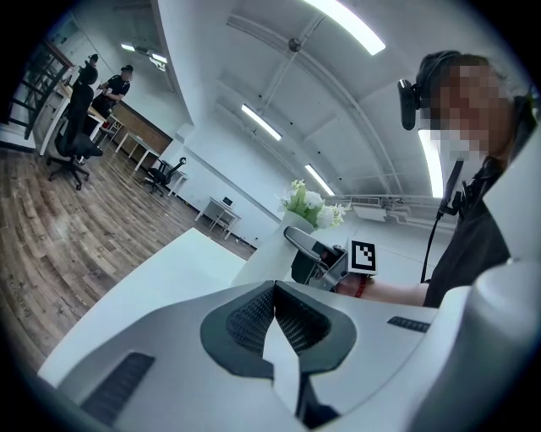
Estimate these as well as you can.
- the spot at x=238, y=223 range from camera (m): 4.24
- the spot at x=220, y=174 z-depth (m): 3.83
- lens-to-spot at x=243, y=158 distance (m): 3.96
